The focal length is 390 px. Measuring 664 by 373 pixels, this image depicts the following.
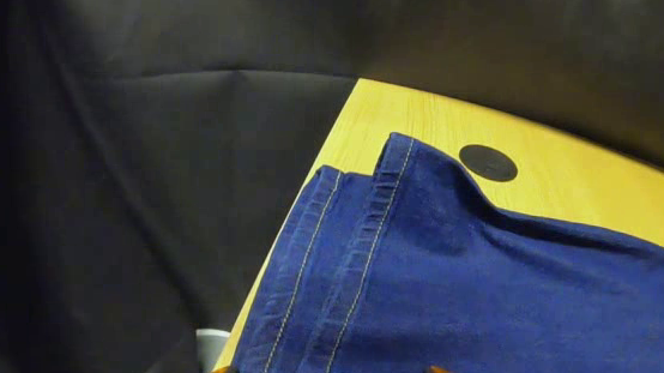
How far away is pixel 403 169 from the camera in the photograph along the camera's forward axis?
0.13 metres

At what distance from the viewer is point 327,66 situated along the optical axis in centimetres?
27.7

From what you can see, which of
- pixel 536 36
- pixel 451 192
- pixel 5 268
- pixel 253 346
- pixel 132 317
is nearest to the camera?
pixel 253 346

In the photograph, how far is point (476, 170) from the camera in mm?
200

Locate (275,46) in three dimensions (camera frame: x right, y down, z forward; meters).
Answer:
(-0.043, -0.121, 0.271)

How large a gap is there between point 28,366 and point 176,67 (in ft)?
1.25

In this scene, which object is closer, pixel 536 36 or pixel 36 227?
pixel 536 36

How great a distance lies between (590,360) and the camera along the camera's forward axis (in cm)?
10.1

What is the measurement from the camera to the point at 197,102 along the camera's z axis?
1.019ft

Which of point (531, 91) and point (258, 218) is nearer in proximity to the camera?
point (531, 91)

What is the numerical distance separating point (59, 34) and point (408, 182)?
354mm

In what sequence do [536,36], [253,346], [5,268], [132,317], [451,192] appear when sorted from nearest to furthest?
[253,346], [451,192], [536,36], [5,268], [132,317]

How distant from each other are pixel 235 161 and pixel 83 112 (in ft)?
0.54

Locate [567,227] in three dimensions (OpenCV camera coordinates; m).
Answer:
(0.098, 0.017, 0.137)

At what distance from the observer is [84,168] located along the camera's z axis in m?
0.33

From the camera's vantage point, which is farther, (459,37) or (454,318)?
(459,37)

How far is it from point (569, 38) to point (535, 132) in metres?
0.08

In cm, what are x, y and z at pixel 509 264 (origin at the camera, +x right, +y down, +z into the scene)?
(6.9, 3.3, 13.3)

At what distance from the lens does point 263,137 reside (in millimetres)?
324

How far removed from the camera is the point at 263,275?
0.415ft

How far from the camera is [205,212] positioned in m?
0.38

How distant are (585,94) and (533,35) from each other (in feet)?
0.20

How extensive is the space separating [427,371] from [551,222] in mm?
87
